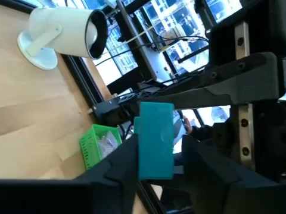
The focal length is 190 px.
Question: At what distance from the camera does pixel (x=256, y=55) appear? Use cm.
Answer: 12.1

Question: Find the distance between the flat teal rectangular block seen at (x=157, y=141) and the camera. Use cm.
Answer: 9.1

Question: I'd like the distance from the camera to pixel (x=163, y=197). Use cm.
Answer: 68.4

